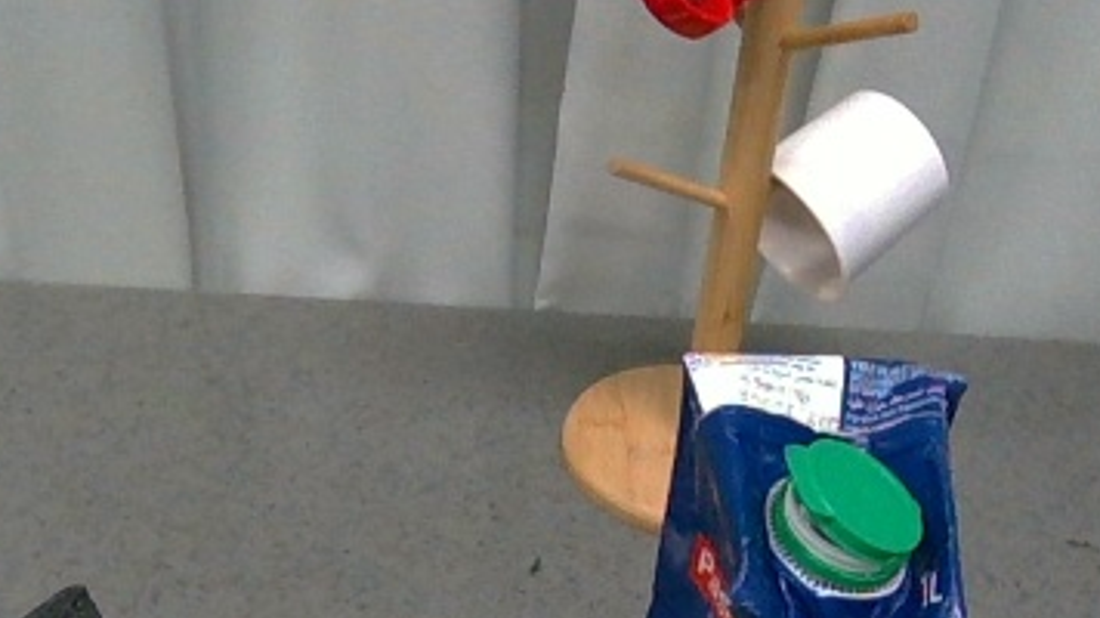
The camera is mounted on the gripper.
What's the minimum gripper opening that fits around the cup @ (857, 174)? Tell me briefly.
It measures about 2.4in.
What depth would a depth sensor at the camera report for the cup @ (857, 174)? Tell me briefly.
20.1in.
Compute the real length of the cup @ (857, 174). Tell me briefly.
I'd guess 3.4in.
